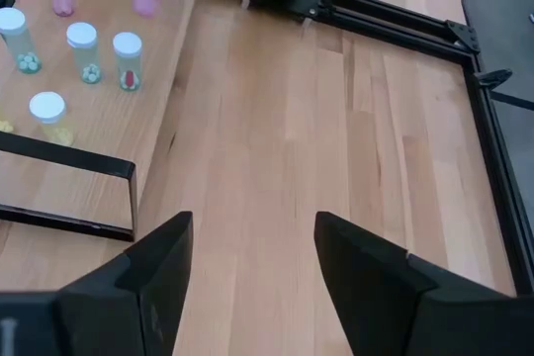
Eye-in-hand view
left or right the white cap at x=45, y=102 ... left
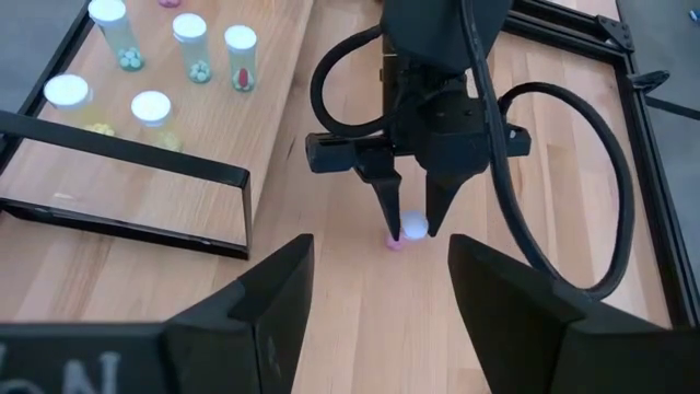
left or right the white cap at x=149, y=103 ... left
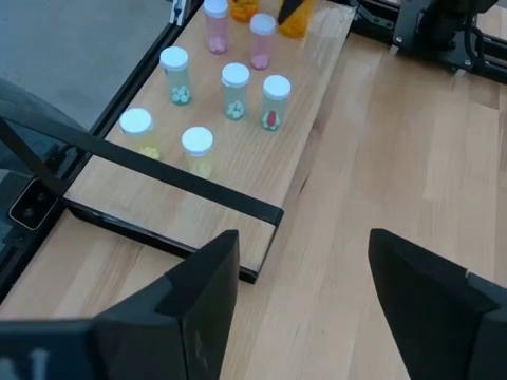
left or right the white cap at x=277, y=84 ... left
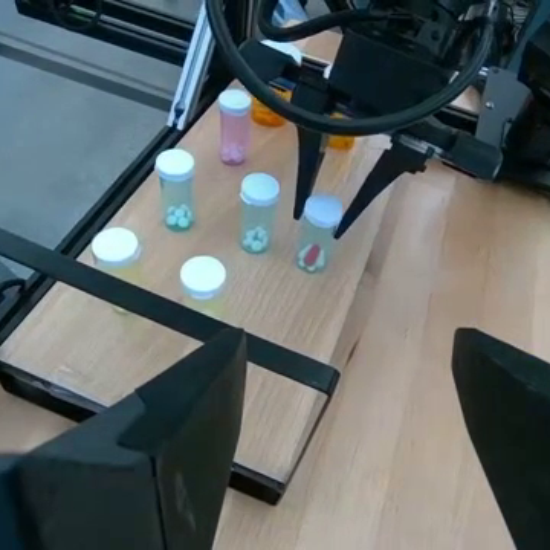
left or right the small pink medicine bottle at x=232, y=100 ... left
